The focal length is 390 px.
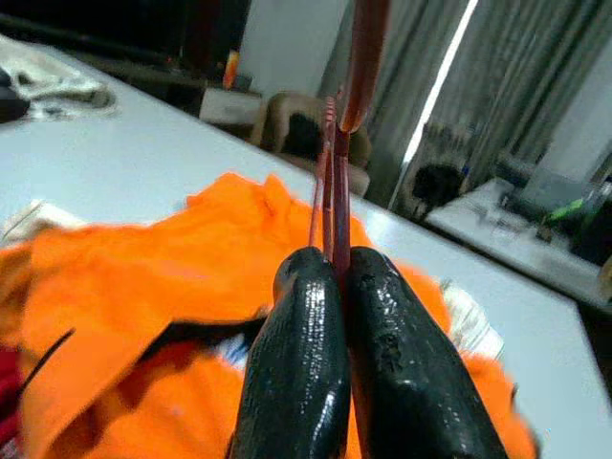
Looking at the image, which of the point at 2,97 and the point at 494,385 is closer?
the point at 494,385

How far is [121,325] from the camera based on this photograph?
0.847ft

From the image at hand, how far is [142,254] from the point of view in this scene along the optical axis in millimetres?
336

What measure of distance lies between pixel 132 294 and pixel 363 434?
10.43 inches

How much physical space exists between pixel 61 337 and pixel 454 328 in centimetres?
36.6

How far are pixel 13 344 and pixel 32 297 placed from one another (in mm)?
32

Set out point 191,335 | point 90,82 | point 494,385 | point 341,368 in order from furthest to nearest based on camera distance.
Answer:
point 90,82 > point 494,385 > point 191,335 > point 341,368

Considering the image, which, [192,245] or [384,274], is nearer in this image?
[384,274]

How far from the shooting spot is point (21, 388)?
0.234m

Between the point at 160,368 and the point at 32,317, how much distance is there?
0.097 meters

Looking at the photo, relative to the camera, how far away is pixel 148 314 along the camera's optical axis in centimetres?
27.2

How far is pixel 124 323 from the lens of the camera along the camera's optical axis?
26.0cm

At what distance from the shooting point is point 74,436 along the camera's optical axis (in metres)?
0.214

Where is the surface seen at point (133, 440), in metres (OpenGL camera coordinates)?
(-0.099, -0.123, -0.220)

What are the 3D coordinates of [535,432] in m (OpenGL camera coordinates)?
(0.228, -0.205, -0.379)

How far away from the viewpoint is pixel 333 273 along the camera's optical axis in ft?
0.275

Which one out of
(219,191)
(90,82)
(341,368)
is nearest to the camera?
(341,368)

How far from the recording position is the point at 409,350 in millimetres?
62

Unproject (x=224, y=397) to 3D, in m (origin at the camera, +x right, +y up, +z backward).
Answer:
(-0.050, -0.105, -0.234)

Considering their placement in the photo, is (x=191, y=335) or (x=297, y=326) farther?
(x=191, y=335)

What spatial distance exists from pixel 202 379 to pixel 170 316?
0.054 meters

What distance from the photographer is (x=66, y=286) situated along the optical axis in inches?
11.20
